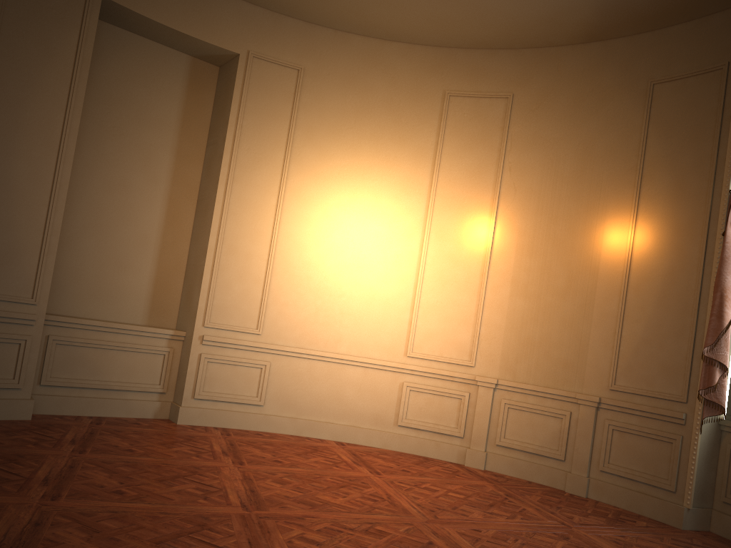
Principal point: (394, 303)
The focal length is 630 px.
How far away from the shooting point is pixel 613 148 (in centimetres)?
589

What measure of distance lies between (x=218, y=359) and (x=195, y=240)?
127 centimetres

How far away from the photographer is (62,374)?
5751 mm

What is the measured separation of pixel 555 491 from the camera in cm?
563

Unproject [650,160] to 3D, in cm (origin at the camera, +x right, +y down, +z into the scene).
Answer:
(227, -127, 563)

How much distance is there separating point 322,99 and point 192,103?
1.36 m

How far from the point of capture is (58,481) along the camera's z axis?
149 inches

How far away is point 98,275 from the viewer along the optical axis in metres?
6.15

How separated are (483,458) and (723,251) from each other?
2.82m

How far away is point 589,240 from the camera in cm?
591

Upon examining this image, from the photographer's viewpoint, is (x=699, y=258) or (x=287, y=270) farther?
(x=287, y=270)

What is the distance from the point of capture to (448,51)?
6.70m

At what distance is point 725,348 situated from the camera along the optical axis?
4.83 meters

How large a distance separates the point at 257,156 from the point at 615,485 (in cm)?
460

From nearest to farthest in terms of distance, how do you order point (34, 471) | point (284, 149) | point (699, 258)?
point (34, 471) < point (699, 258) < point (284, 149)

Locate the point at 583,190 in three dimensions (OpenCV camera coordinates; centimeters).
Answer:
(179, -107, 601)

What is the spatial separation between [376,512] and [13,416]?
10.7 feet

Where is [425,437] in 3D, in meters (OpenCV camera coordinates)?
(0.32, 1.36, 6.42)

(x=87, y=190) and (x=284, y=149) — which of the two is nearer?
(x=87, y=190)

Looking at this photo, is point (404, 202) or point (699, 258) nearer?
point (699, 258)

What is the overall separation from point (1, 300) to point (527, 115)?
199 inches

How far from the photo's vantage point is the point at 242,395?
6.39 meters

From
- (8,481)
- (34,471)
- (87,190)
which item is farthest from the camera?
(87,190)
